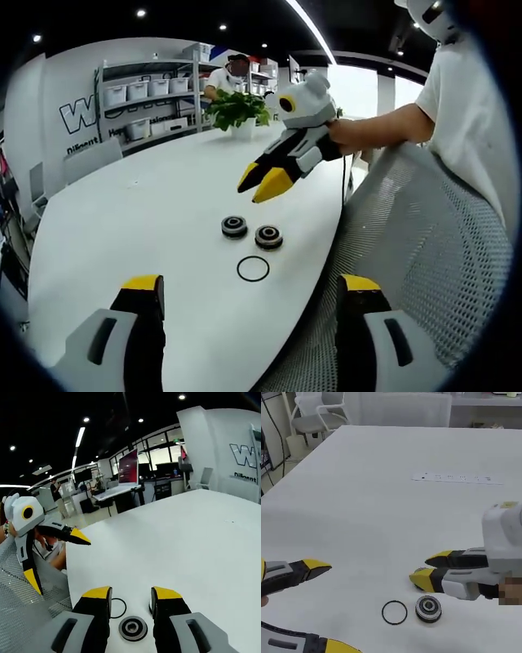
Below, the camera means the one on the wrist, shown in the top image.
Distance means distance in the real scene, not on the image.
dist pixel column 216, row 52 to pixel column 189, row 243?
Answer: 4.105 meters
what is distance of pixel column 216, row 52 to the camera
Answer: 2.663 meters
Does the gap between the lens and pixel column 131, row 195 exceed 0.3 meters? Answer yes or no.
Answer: Yes
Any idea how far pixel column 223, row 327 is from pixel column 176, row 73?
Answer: 3.263 meters
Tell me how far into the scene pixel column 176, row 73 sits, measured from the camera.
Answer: 2.104 meters
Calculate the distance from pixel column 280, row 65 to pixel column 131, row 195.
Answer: 6.089 meters
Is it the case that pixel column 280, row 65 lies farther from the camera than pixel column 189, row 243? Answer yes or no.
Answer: Yes
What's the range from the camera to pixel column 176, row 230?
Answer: 0.292 meters
